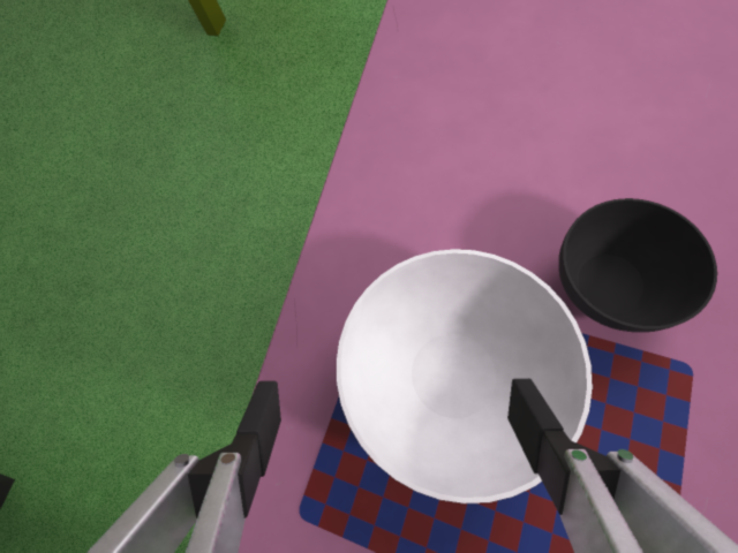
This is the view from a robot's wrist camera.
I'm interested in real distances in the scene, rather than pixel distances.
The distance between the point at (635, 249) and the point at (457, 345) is 17.2 cm.
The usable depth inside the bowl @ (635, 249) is 5.0 cm.
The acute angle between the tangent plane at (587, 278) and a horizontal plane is 0°.
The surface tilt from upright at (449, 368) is 90°.
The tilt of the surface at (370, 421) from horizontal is 63°.
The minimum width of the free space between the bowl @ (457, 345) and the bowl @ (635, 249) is 1.9 cm.
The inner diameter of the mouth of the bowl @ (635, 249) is 10.1 cm.
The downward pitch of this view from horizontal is 68°.
